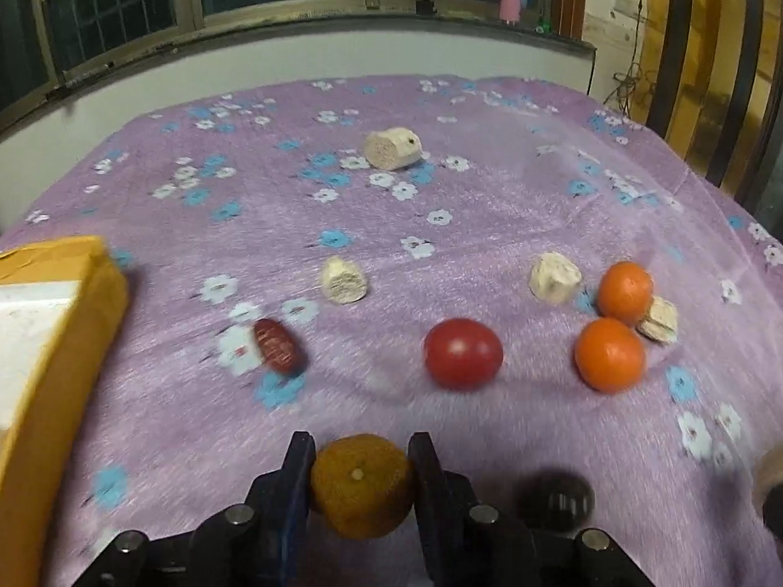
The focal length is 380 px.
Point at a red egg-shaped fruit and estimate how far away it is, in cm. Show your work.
Pixel: (462, 352)
Opposite edges: (463, 318), (463, 390)
Span in pixels = 390 - 318 = 72 px
True span ≈ 2.8 cm
Depth = focal length × true span / span in pixels = 380 × 2.8 / 72 = 14.8 cm
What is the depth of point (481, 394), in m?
0.148
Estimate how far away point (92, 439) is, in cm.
13.7
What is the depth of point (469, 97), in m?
0.402
